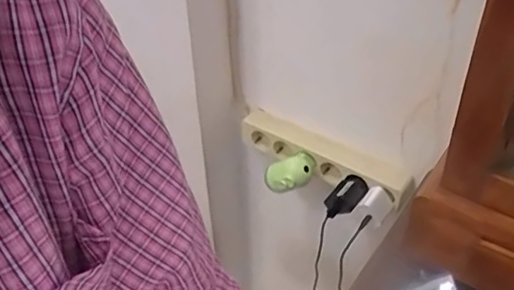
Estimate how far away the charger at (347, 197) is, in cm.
79.6
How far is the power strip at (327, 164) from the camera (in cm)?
85.9
